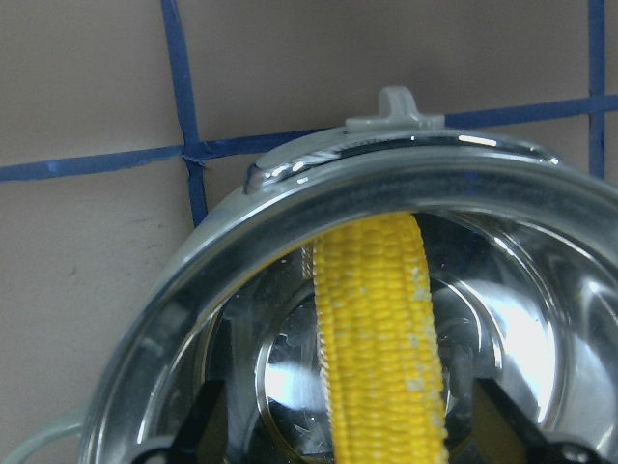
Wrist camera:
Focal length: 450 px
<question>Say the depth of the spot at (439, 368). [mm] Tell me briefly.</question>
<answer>Approximately 198 mm.</answer>
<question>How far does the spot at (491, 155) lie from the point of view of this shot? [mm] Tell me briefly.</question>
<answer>Approximately 137 mm.</answer>
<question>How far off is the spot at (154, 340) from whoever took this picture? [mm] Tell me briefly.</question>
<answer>About 138 mm from the camera.</answer>
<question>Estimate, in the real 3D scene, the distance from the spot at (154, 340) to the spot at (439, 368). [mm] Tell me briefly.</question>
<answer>About 124 mm, straight-line.</answer>
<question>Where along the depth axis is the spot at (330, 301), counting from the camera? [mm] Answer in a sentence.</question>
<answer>I'd estimate 188 mm.</answer>
